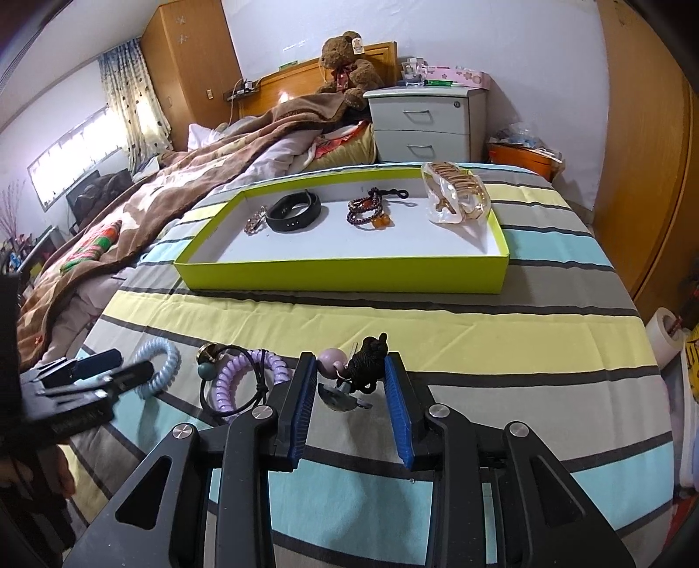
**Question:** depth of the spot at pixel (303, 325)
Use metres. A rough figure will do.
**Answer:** 0.18 m

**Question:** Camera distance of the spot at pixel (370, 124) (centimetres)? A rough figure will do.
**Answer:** 95 cm

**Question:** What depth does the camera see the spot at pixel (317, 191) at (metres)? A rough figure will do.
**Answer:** 0.29 m

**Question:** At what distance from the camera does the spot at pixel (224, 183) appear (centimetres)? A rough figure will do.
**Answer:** 66 cm

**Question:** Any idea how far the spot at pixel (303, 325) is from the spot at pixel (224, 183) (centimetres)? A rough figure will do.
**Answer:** 66 cm

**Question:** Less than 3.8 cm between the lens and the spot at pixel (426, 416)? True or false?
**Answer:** False

